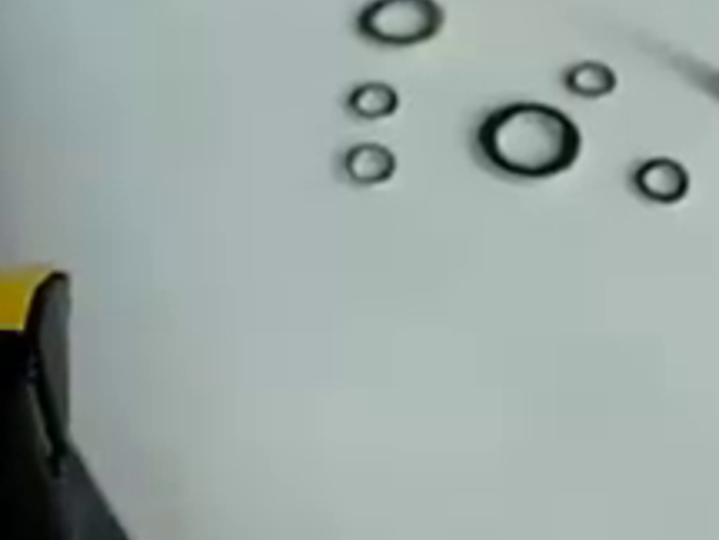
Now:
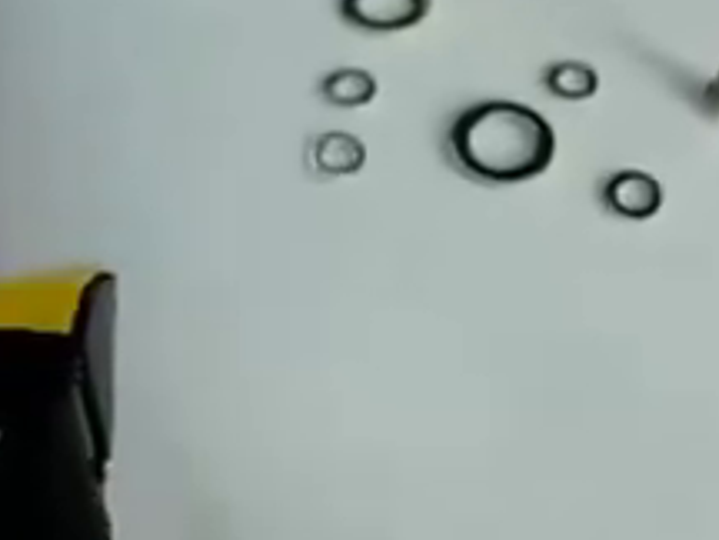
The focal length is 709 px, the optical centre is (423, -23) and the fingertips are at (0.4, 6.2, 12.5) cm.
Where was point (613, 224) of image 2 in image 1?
[643, 210]
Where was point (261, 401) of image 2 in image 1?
[303, 405]
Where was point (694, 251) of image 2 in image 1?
out of view
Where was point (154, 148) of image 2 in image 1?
[181, 165]
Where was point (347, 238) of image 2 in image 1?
[379, 244]
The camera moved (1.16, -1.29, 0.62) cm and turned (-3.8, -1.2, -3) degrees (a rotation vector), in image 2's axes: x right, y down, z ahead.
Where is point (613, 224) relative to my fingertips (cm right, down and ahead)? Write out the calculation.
In image 1: (643, 210)
Lens distortion: large, but it has little effect on this depth
With the camera's turn undone = (643, 210) rotated by (3.8, 1.2, 3) degrees = (644, 172)
Disparity in y = 172 - 224 = -52 px
Pixels from centre = 172 - (-23) = 195 px
Depth = (focal length * move down - pixels from centre * move ahead) / disparity = (709 * (-1.29) - 195 * 0.62) / (-52) = (-914.61 - 120.9) / (-52) = -1035.51 / (-52) = 19.9 cm
Right of the camera ~ 5.8 cm
Down from the camera ~ 7.5 cm
Offset = (right, down, depth) - fingertips = (5.8, 7.5, 19.9) - (0.4, 6.2, 12.5) = (5.4, 1.3, 7.4) cm
Between the fingers? no
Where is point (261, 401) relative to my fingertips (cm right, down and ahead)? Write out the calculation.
In image 1: (303, 405)
Lens distortion: too large to triangulate
Depth by eye ~ 16.2 cm
Right of the camera ~ -4.4 cm
Down from the camera ~ 11.4 cm
Offset = (right, down, depth) - fingertips = (-4.4, 11.4, 16.2) - (0.4, 6.2, 12.5) = (-4.8, 5.2, 3.7) cm
Between the fingers? no
